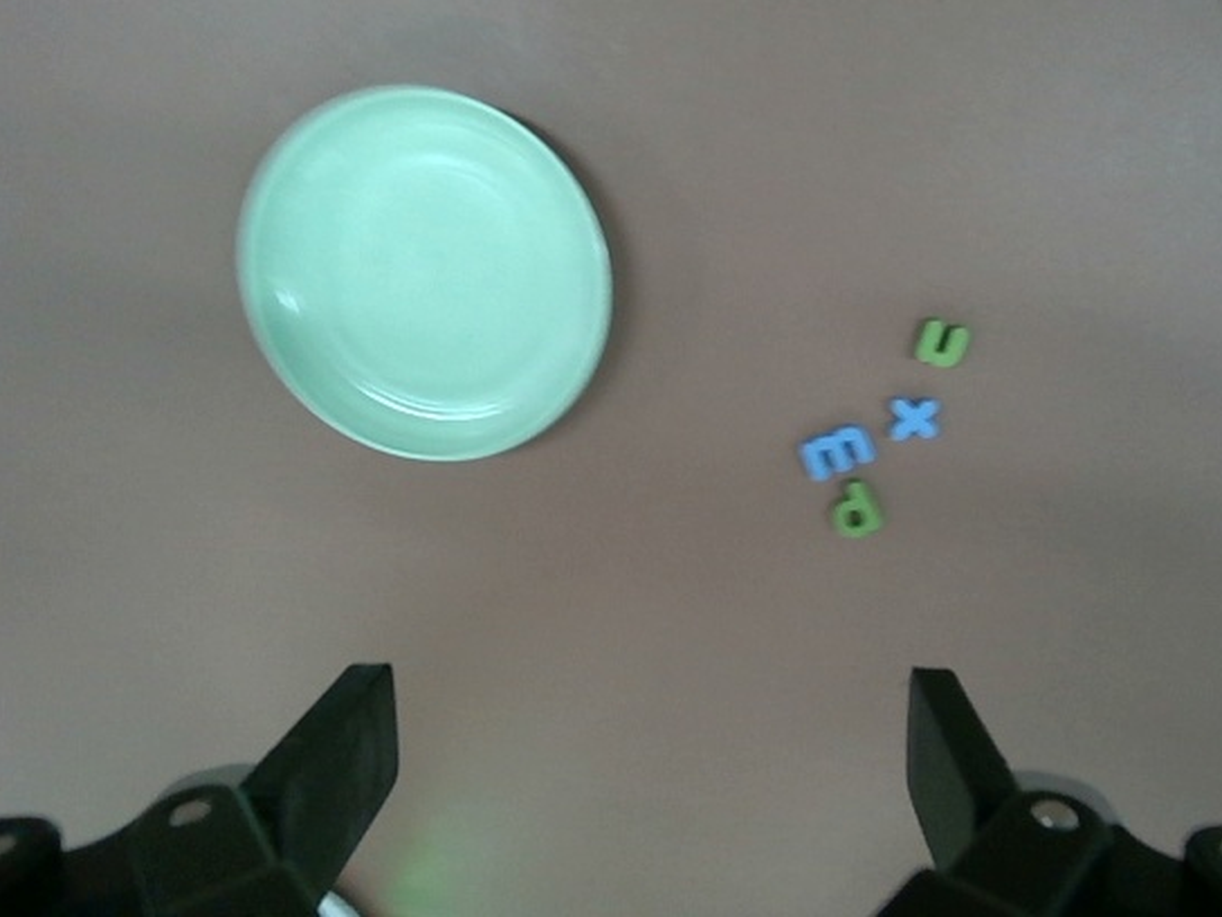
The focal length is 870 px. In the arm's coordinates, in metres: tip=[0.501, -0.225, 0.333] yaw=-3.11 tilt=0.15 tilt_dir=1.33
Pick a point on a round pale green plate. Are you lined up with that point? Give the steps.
Round pale green plate: pixel (425, 288)
Going straight down, the gripper lands at: (712, 356)
Offset right in the picture ≈ -0.160 m
Offset up in the picture ≈ 0.041 m
Picture right, in the arm's axes = (cos(yaw), sin(yaw)) = (cos(-3.11), sin(-3.11)) = (-1.000, -0.032)
Picture up, in the arm's axes = (-sin(yaw), cos(yaw)) = (0.032, -1.000)
Move = offset right × picture right + offset up × picture up = -0.160 × (-1.000, -0.032) + 0.041 × (0.032, -1.000) = (0.161, -0.036) m
Goal = tip + move = (0.501, -0.225) + (0.161, -0.036) = (0.662, -0.261) m
Distance to move = √(0.161² + (-0.036)²) = 0.165 m
Lined up (within 0.02 m)? 0.165 ≥ 0.02, so no
